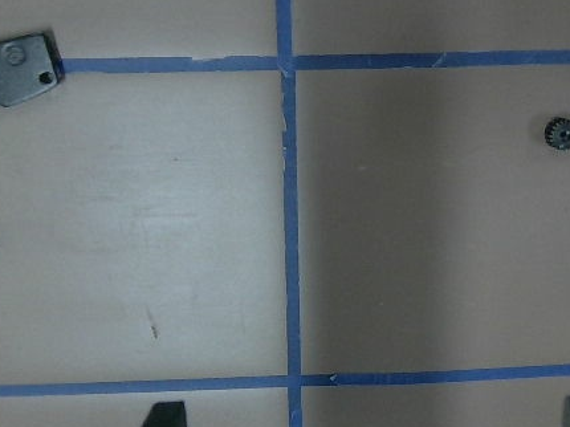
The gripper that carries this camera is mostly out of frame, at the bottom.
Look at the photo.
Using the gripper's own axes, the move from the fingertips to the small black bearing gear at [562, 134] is 15.2 centimeters to the right, 6.8 centimeters up and 27.0 centimeters forward.
